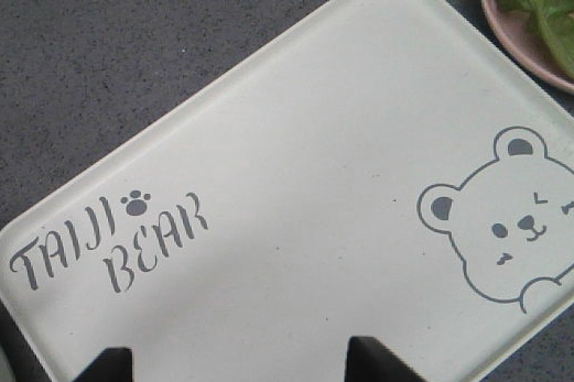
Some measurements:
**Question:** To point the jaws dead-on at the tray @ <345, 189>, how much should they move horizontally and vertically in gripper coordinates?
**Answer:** 8.0cm to the right, 3.4cm down

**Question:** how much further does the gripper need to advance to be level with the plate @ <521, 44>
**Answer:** 31.0cm

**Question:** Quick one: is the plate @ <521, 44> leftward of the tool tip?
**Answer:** no

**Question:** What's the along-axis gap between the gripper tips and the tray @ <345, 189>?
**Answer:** 26.2cm

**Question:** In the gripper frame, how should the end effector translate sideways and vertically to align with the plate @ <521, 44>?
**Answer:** 20.8cm to the right, 5.8cm up

